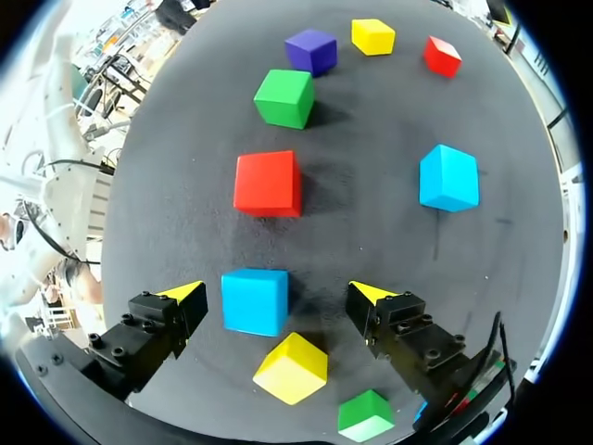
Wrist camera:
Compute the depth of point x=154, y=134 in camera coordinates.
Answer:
From where the picture was taken, point x=154, y=134 is about 16.5 cm away.
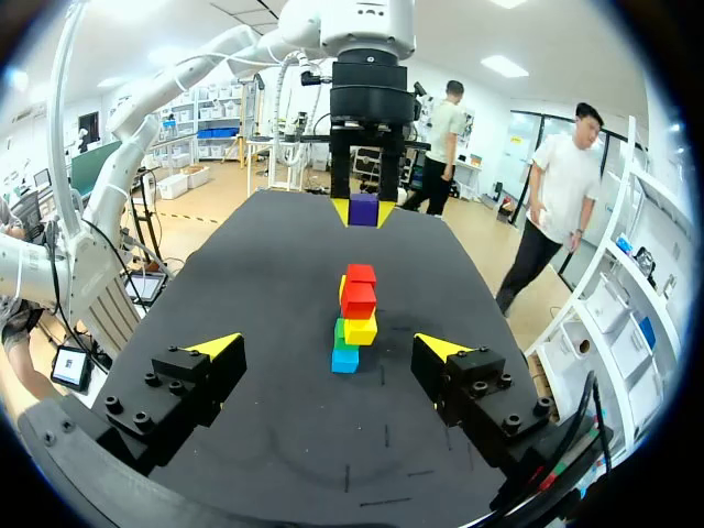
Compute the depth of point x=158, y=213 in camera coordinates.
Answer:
From where the picture was taken, point x=158, y=213 is about 206.1 cm away.
